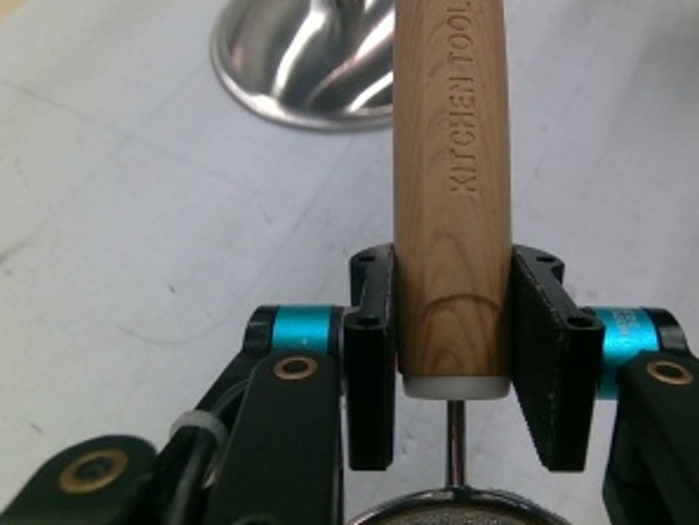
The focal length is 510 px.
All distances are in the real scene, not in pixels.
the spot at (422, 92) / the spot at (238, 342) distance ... 13.5 cm
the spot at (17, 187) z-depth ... 24.9 cm
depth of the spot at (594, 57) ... 25.3 cm
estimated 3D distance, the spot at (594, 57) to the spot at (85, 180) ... 25.6 cm
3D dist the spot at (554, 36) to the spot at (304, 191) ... 16.1 cm
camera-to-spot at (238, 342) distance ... 19.9 cm
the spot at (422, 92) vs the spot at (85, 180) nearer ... The spot at (422, 92)
